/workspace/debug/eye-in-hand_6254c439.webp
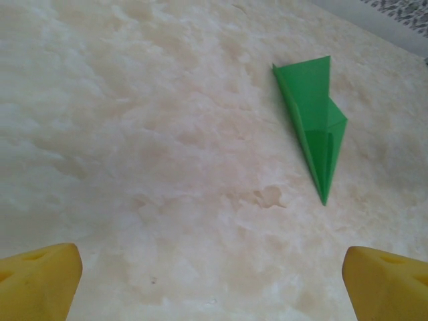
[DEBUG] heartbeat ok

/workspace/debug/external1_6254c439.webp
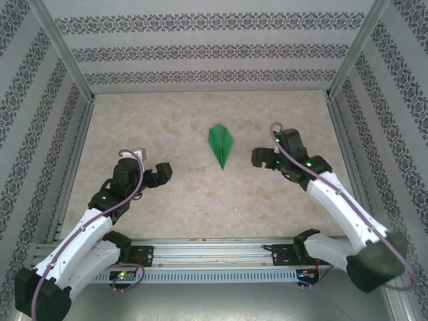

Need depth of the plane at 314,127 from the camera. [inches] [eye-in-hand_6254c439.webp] 14.0 in
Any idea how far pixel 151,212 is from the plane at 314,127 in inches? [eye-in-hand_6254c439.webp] 9.6 in
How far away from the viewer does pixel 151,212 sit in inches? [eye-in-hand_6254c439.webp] 9.4 in
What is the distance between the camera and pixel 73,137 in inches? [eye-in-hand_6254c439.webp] 9.2 in
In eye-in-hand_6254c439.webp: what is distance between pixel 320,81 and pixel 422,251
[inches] 11.7 in
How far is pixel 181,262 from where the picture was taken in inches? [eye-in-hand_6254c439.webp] 9.2 in
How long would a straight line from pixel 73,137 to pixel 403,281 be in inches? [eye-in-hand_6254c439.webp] 9.6 in
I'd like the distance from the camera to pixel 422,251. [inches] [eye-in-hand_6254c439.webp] 15.3 in
